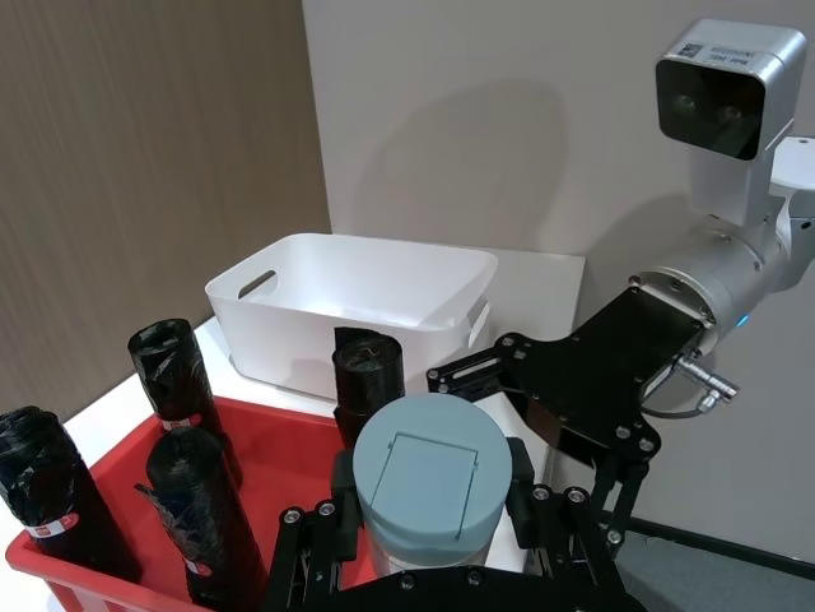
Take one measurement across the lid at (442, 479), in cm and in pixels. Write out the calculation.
True span: about 4.9 cm
Edges: (355, 486), (511, 474)
Span in the image = sqrt((511 - 355)^2 + (486 - 474)^2) = 156 px
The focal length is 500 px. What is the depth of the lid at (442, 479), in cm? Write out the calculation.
Distance from the camera = focal length * true span / span in the image = 500 * 4.9 / 156 = 15.7 cm
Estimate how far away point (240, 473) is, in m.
0.453
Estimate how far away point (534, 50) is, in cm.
73.3
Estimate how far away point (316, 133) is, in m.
0.919
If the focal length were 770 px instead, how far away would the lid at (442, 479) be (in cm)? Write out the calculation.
Distance from the camera = focal length * true span / span in the image = 770 * 4.9 / 156 = 24.2 cm
